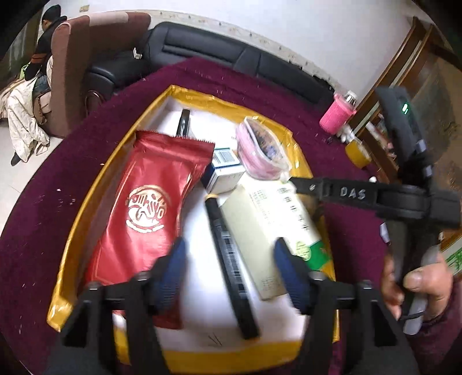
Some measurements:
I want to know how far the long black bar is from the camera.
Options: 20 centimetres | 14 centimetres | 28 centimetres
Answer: 14 centimetres
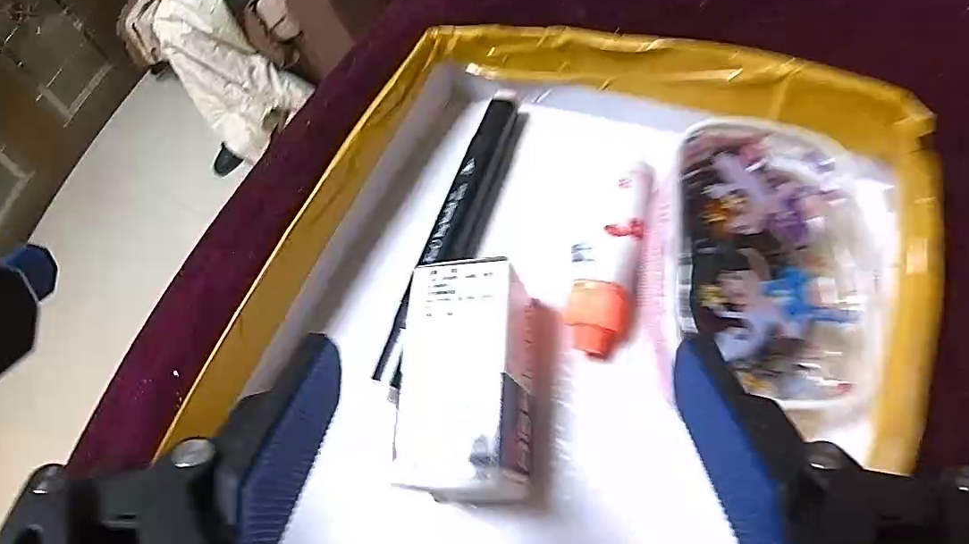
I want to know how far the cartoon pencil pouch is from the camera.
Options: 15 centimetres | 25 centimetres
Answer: 15 centimetres
